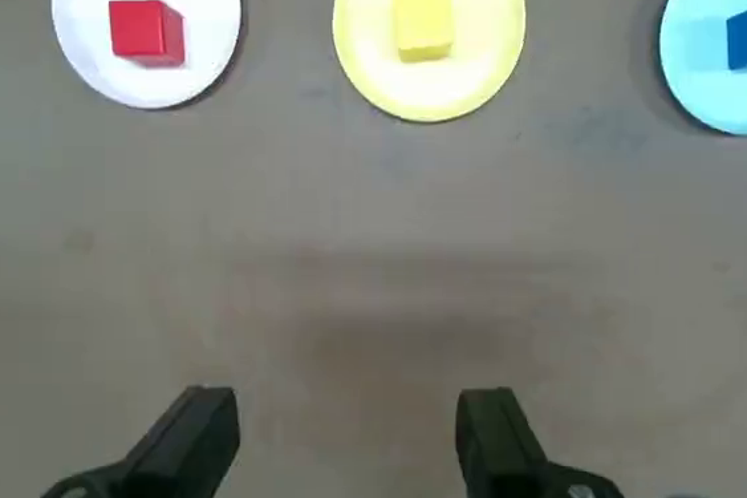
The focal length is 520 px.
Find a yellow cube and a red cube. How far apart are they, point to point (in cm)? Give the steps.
Yellow cube: at (422, 12), depth ≈ 45.7 cm
Red cube: at (147, 32), depth ≈ 46.4 cm
Gap across the image ≈ 25.0 cm
Depth gap = 46.4 - 45.7 = 0.7 cm
Straight-line distance = sqrt(gap across the image^2 + depth gap^2) = sqrt(25.0^2 + 0.7^2) = 25.0 cm
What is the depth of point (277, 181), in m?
0.530
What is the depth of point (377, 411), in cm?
56.3
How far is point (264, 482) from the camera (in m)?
0.577
